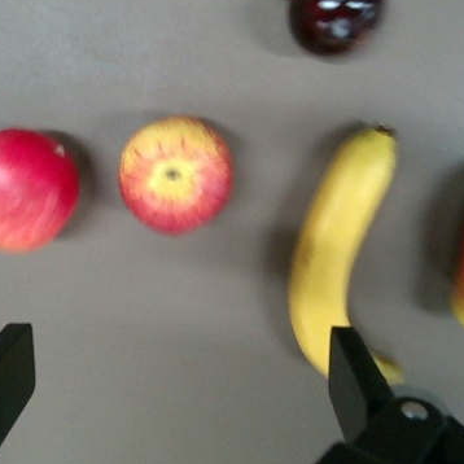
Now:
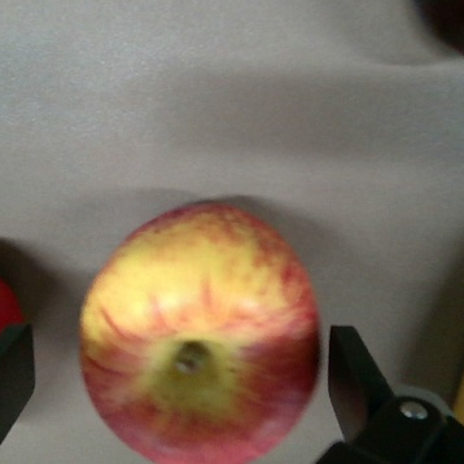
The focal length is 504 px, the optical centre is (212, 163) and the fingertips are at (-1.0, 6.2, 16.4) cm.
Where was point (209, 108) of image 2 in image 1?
[185, 69]
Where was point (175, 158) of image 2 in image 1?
[165, 94]
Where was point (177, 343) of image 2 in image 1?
[166, 168]
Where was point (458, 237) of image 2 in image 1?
[306, 145]
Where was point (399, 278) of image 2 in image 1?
[276, 164]
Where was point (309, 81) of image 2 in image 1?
[238, 59]
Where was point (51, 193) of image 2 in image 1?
[95, 108]
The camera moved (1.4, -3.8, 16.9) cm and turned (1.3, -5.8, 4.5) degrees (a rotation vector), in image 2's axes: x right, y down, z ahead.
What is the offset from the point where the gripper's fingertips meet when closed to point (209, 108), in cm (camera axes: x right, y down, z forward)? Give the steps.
Match in image 1: (185, 69)
Lens distortion: small
With the camera's turn undone = (185, 69) rotated by (-1.3, 5.8, -4.5) degrees = (229, 81)
Shift in y = 81 − 108 = -27 px
Pixels from centre = 81 − 163 = -82 px
Depth = (focal length × move down − pixels from centre × move ahead) / shift = (504 × (-3.8) − (-82) × 16.9) / (-27) = (-1915.2 − (-1385.8)) / (-27) = -529.4 / (-27) = 19.6 cm
Right of the camera = (x − centre x) × depth / focal length = (209 − 212) × 19.6 / 504 = -0.1 cm
Down from the camera = (y − centre y) × depth / focal length = (108 − 163) × 19.6 / 504 = -2.1 cm
Offset = (right, down, depth) − fingertips = (-0.1, -2.1, 19.6) − (-1.0, 6.2, 16.4) = (0.9, -8.3, 3.2) cm
Between the fingers? no
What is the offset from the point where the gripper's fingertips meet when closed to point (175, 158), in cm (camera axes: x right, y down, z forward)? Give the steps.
Match in image 1: (165, 94)
Lens distortion: small
With the camera's turn undone = (165, 94) rotated by (-1.3, 5.8, -4.5) degrees = (211, 108)
Shift in y = 108 − 158 = -50 px
Pixels from centre = 108 − 163 = -55 px
Depth = (focal length × move down − pixels from centre × move ahead) / shift = (504 × (-3.8) − (-55) × 16.9) / (-50) = (-1915.2 − (-929.5)) / (-50) = -985.7 / (-50) = 19.7 cm
Right of the camera = (x − centre x) × depth / focal length = (175 − 212) × 19.7 / 504 = -1.4 cm
Down from the camera = (y − centre y) × depth / focal length = (158 − 163) × 19.7 / 504 = -0.2 cm
Offset = (right, down, depth) − fingertips = (-1.4, -0.2, 19.7) − (-1.0, 6.2, 16.4) = (-0.4, -6.4, 3.3) cm
Between the fingers? no
